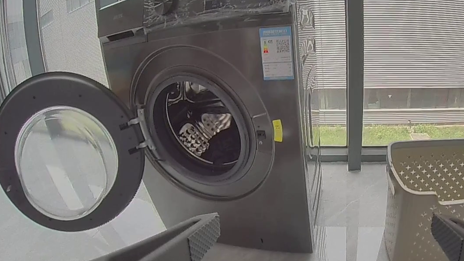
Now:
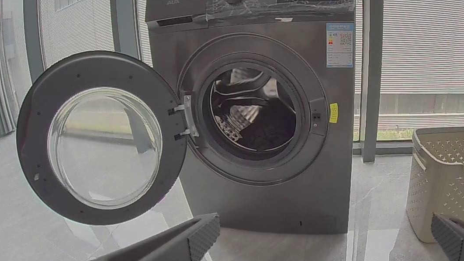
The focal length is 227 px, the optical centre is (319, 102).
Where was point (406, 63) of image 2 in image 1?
[395, 62]
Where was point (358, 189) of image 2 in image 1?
[337, 202]
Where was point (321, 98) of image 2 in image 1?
[263, 114]
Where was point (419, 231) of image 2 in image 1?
[392, 257]
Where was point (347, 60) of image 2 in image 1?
[286, 70]
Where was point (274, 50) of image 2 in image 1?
[209, 62]
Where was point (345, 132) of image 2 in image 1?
[295, 150]
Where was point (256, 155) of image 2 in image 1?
[213, 169]
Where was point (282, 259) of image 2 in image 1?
out of view
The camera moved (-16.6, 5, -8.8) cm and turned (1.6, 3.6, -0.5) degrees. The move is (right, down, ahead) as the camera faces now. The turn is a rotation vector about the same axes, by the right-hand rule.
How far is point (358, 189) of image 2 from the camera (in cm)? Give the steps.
In image 1: (337, 202)
Lens distortion: too large to triangulate
Depth by eye ≈ 100.0 cm
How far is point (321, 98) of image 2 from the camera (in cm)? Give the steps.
In image 1: (263, 114)
Lens distortion: small
With the camera's turn undone = (263, 114) rotated by (-1.6, -3.6, 0.5) degrees = (247, 120)
Shift in x = 247 - 321 = -74 px
Pixels from centre = 247 - 319 = -72 px
Depth = (focal length * move right - pixels from centre * move ahead) / shift = (227 * (-16.6) - (-72) * (-8.8)) / (-74) = (-3768.2 - 633.6) / (-74) = -4401.8 / (-74) = 59.5 cm
